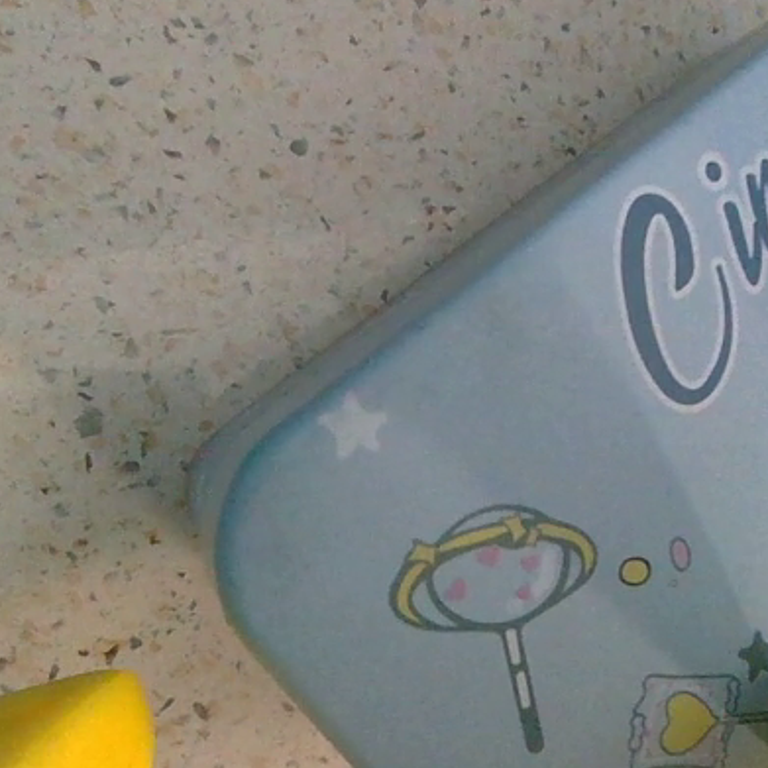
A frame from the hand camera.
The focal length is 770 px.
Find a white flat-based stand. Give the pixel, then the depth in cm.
I'd need a view that shows the white flat-based stand, and this one doesn't.

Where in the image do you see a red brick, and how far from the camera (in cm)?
I don't see any red brick in this image.

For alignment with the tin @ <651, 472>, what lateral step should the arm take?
Right by 2.0 centimetres.

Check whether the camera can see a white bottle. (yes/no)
No.

